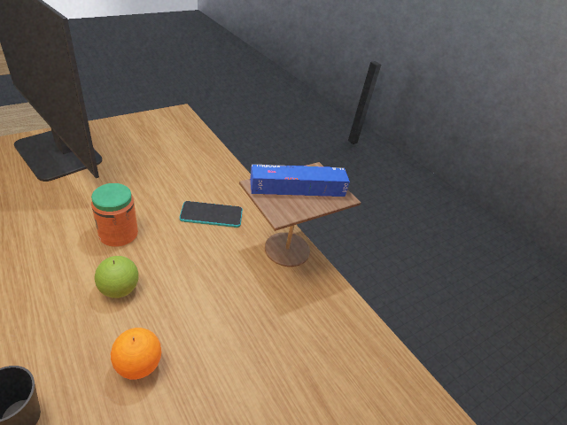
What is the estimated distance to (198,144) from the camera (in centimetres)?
118.6

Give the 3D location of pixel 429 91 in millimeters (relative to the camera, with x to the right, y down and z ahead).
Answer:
(939, -785, 2721)

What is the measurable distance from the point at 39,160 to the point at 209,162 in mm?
446

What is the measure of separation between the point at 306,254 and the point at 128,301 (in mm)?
387

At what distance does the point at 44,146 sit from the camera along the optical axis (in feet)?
3.479

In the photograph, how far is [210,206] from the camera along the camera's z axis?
3.200 feet

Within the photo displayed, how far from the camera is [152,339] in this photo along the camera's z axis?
0.634 m

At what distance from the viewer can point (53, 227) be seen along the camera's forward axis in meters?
0.861

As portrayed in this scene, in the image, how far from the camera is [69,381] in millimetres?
626

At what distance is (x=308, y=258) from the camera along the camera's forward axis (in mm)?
907

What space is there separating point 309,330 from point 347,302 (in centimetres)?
11.0

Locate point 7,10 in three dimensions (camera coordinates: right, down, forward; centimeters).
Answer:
(-63.0, -46.3, 87.4)

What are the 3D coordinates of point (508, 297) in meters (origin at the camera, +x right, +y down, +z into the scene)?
(1.110, 0.419, 2.108)

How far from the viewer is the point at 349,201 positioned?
803 mm

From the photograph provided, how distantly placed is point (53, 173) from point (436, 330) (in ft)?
5.511

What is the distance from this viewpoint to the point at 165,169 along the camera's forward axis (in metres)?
1.074
